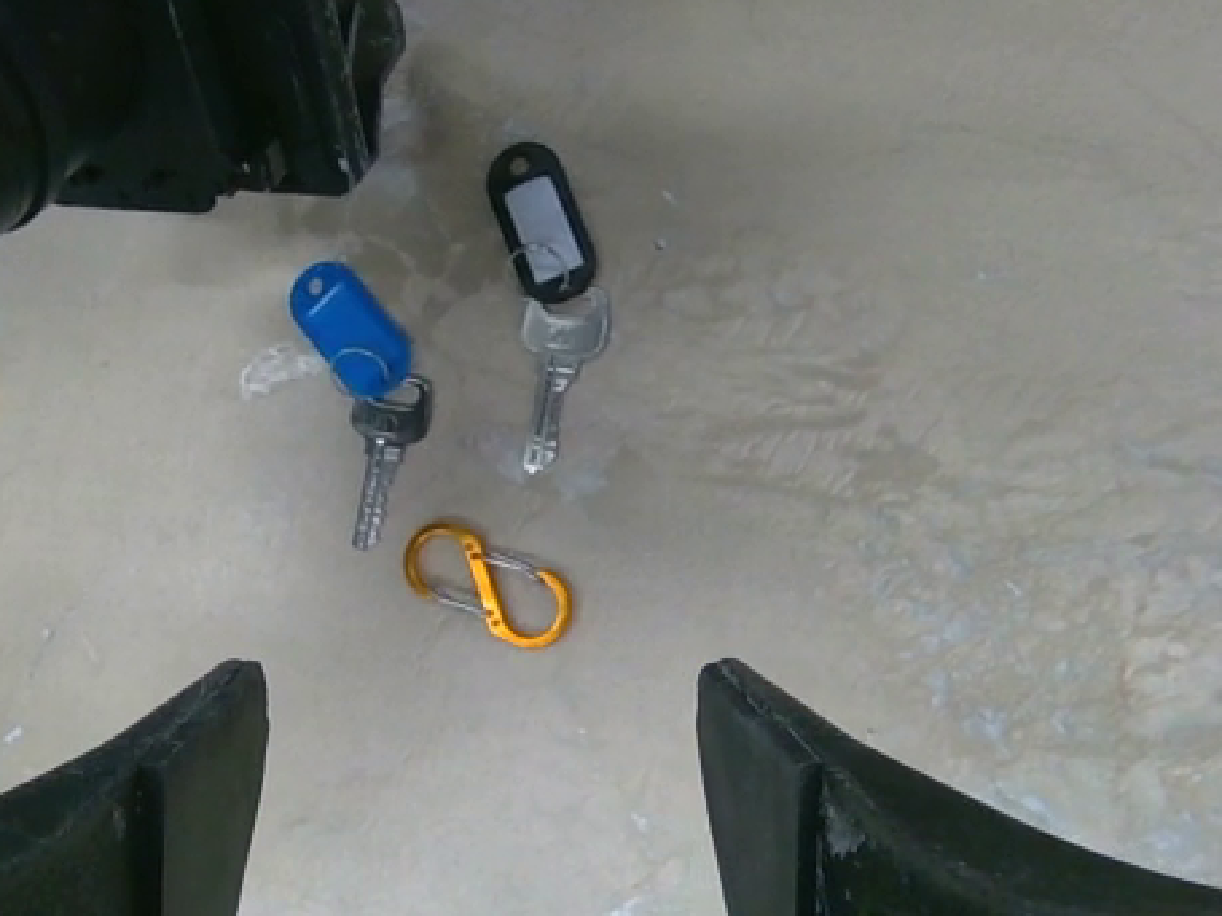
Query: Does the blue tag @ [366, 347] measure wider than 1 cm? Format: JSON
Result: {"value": true}
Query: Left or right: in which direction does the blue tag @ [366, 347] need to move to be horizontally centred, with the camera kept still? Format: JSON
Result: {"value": "right"}
